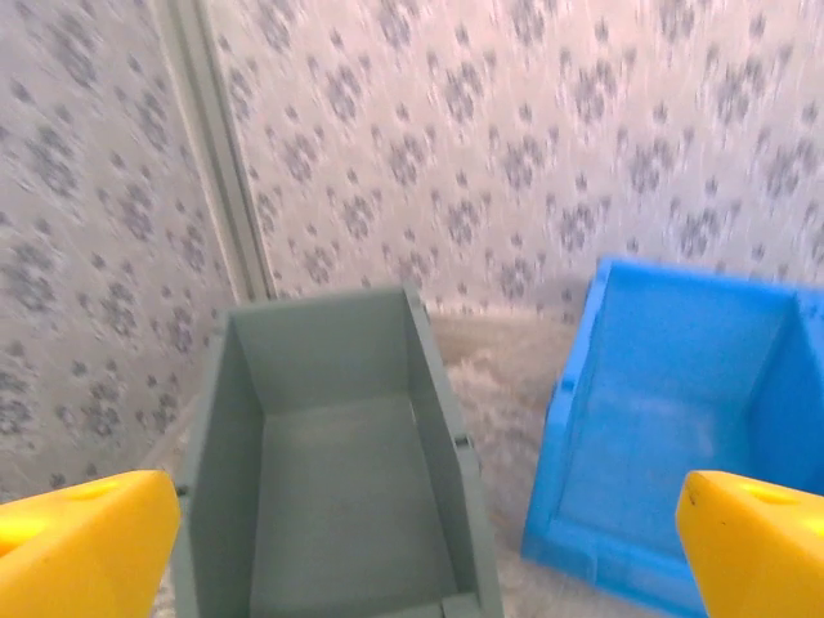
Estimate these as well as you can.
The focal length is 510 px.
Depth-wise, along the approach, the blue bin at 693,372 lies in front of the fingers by 29.6 centimeters.
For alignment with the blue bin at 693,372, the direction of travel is right.
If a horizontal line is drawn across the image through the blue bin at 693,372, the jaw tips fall below it.
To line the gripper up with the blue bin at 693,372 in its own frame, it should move 22.9 centimeters right and 16.1 centimeters down.
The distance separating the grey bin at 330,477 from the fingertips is 32.1 centimeters.
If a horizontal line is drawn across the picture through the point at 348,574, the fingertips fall above it.
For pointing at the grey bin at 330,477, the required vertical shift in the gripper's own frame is down.
